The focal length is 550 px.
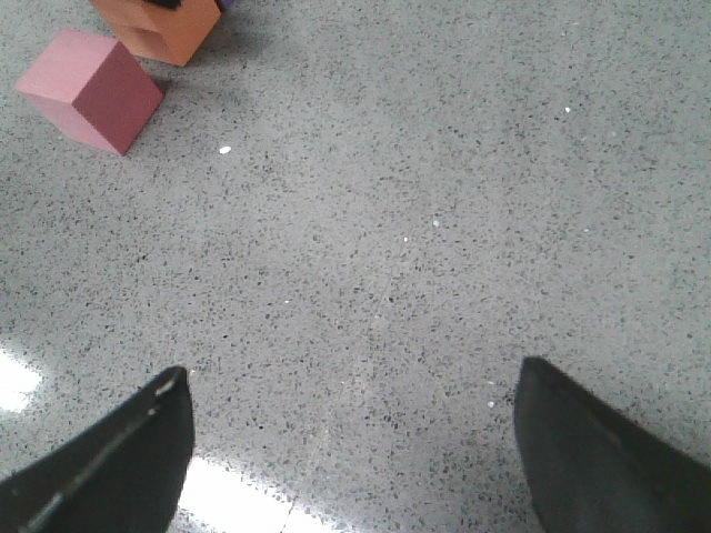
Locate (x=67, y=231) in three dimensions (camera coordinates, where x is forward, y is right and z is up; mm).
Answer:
(396, -204, 16)

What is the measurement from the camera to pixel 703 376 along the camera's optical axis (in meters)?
0.265

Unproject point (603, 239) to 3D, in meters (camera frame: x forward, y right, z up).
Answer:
(0.306, 0.140, 0.008)

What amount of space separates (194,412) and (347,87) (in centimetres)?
24.3

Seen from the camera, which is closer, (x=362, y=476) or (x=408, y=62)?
(x=362, y=476)

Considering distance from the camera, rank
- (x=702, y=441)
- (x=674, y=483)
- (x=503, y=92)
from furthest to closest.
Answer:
(x=503, y=92) → (x=702, y=441) → (x=674, y=483)

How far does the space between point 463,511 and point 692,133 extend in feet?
0.815

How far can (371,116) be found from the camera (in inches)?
14.99

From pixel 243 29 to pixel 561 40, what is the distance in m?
0.245

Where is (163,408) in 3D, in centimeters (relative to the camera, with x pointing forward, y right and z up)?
(9.8, -3.4, -2.8)

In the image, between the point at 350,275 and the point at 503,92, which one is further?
the point at 503,92

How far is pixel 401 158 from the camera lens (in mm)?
360

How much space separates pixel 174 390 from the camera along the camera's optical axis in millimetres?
104

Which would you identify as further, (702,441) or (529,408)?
(702,441)

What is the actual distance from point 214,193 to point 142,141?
8.5 centimetres

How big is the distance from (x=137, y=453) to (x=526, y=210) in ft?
0.914

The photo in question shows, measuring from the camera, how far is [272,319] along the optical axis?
32.9 cm

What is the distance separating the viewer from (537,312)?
29.6 centimetres

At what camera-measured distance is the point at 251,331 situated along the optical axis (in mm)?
329

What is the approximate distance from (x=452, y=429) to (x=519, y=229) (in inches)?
4.73

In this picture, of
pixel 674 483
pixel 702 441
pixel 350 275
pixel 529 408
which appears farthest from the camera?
pixel 350 275

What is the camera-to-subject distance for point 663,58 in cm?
34.9

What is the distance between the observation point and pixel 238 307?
1.109 ft
